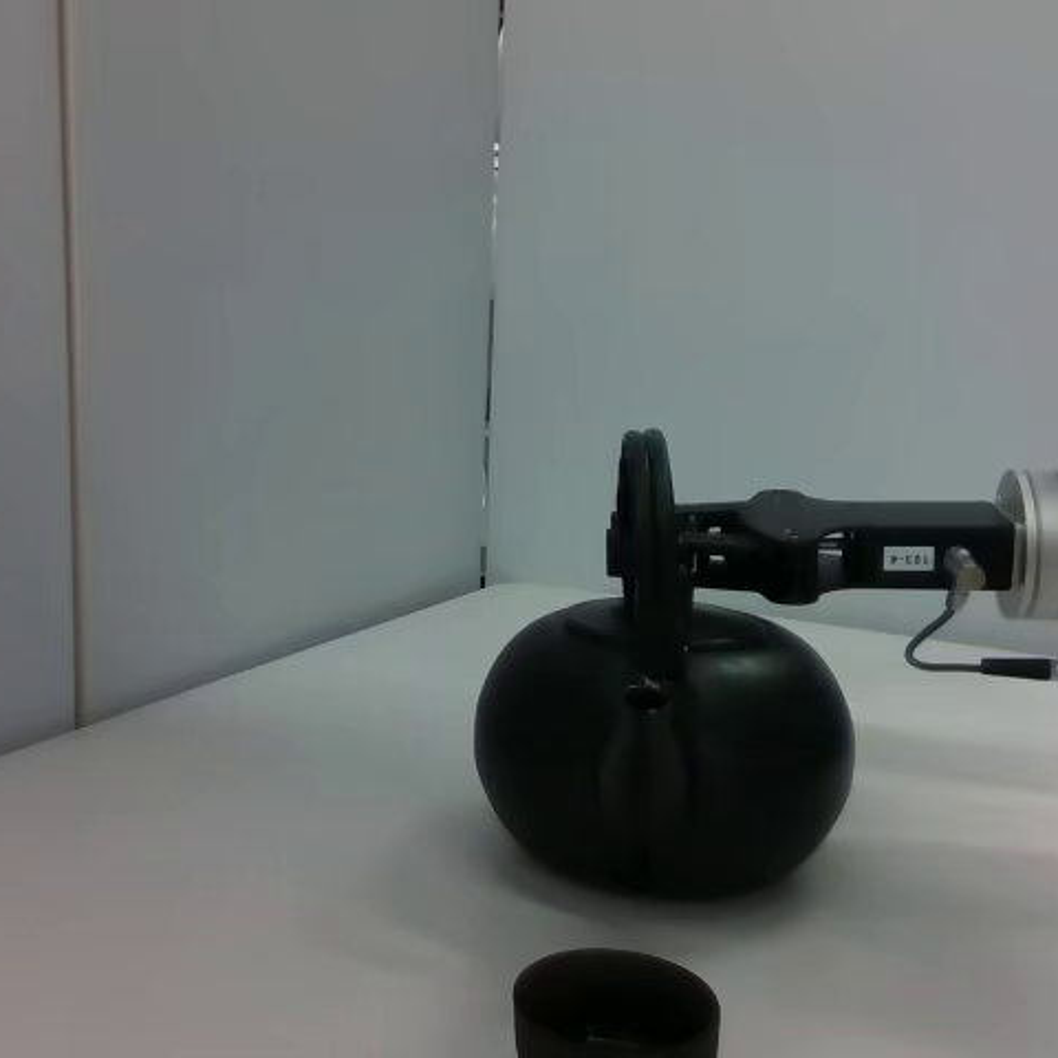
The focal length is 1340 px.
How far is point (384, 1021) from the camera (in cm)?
37.7
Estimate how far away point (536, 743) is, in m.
0.45
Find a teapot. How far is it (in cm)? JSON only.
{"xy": [662, 752], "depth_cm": 40.9}
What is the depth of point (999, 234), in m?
0.78
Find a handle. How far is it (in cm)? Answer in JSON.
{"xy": [640, 532], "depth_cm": 44.0}
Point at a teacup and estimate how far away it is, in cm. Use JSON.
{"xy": [616, 1017], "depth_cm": 35.9}
